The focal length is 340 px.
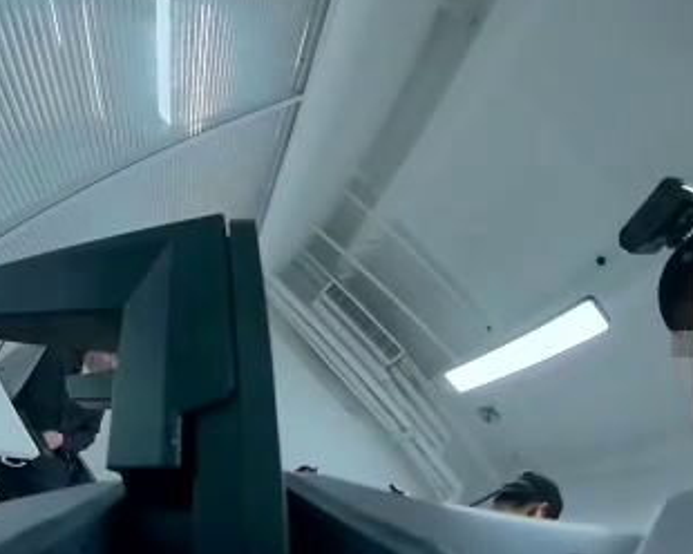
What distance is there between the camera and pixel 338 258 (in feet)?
10.60

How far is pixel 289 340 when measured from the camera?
125.96 inches

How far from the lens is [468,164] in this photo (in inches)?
88.49

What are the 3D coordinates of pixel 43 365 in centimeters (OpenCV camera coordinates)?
(-111.7, 33.4, 89.8)

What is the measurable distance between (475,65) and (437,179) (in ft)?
2.50

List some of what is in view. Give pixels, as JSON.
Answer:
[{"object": "telephone", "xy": [202, 432]}]

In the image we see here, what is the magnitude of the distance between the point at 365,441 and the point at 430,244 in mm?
1863

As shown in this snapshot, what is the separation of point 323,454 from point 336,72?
286.6 centimetres

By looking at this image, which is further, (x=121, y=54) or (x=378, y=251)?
(x=378, y=251)

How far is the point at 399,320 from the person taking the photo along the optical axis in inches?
125.16

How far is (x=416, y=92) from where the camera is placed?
2303 millimetres

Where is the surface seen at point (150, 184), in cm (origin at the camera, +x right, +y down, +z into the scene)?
(-67.1, -35.7, 105.7)

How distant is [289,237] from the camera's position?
277.0 centimetres

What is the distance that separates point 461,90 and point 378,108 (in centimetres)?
54.7

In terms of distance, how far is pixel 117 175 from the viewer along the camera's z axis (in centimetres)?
88.2

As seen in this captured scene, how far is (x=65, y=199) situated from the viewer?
755 mm

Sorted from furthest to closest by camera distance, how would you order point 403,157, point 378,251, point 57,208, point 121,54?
point 378,251
point 403,157
point 57,208
point 121,54

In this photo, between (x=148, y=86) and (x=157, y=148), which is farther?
(x=157, y=148)
